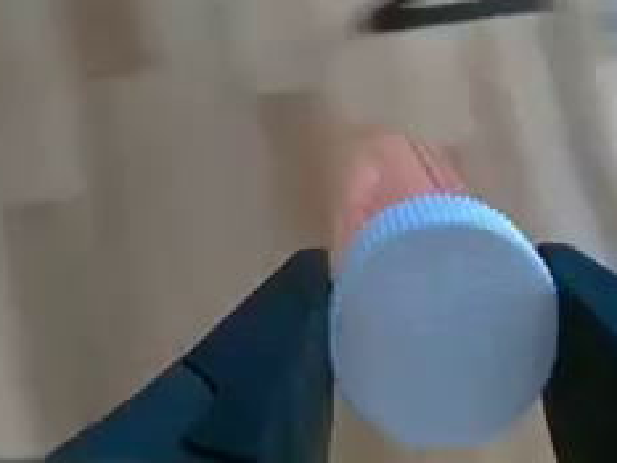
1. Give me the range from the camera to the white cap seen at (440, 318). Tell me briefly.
Roughly 9.1 centimetres.
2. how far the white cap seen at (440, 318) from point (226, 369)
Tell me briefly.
About 2.6 centimetres.
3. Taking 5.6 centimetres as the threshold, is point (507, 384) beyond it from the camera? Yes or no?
yes
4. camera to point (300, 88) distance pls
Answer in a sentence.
I'd estimate 42.0 centimetres.
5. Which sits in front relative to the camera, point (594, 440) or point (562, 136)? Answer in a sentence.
Point (594, 440) is closer to the camera.
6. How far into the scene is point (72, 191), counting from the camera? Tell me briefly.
Somewhere near 37.3 centimetres.
